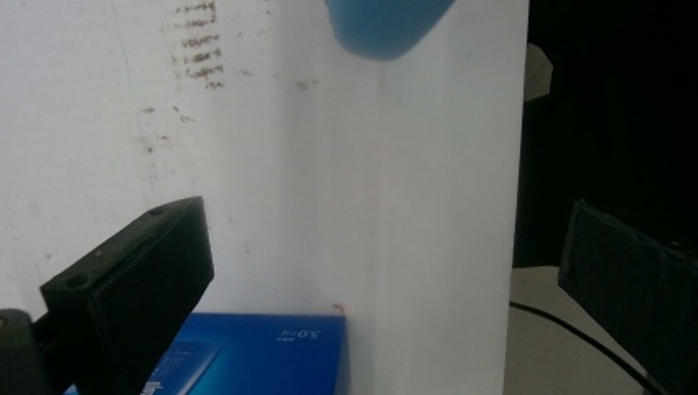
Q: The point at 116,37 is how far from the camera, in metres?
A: 0.270
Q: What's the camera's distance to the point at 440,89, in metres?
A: 0.264
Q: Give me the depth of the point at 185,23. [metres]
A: 0.265
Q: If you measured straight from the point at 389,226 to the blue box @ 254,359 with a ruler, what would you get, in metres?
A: 0.143
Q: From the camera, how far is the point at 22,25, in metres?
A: 0.273
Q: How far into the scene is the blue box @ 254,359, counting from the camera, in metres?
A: 0.261
